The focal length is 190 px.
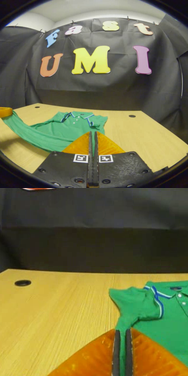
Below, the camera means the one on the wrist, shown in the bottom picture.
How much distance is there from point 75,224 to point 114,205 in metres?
0.15

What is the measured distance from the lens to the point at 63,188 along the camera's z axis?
0.56 meters

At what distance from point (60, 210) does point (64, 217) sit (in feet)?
0.11

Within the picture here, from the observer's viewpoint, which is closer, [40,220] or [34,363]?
[34,363]

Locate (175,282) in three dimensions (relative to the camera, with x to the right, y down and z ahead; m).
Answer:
(0.236, 0.005, 0.506)

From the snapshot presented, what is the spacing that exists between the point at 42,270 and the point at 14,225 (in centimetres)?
21.7

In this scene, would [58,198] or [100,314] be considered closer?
[100,314]

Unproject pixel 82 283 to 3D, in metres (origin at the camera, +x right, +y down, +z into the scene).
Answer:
(-0.036, 0.007, 0.564)

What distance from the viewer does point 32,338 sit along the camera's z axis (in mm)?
320

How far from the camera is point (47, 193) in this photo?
57.2 cm

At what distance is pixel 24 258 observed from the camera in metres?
0.67

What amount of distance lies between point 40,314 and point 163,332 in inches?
10.18

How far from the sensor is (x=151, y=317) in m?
0.36

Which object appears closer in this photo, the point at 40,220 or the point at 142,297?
the point at 142,297

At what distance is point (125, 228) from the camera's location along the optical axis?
573 mm

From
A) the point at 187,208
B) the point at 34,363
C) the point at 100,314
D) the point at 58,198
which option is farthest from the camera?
the point at 58,198

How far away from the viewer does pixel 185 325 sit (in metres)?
0.32

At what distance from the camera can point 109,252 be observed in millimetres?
621

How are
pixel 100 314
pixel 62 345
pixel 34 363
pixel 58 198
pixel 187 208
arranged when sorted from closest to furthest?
pixel 34 363 < pixel 62 345 < pixel 100 314 < pixel 187 208 < pixel 58 198

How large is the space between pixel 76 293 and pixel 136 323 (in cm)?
20.3

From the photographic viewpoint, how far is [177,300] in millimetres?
418

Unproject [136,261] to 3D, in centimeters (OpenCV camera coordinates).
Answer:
(14.3, -7.8, 62.2)

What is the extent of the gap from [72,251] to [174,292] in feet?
1.21
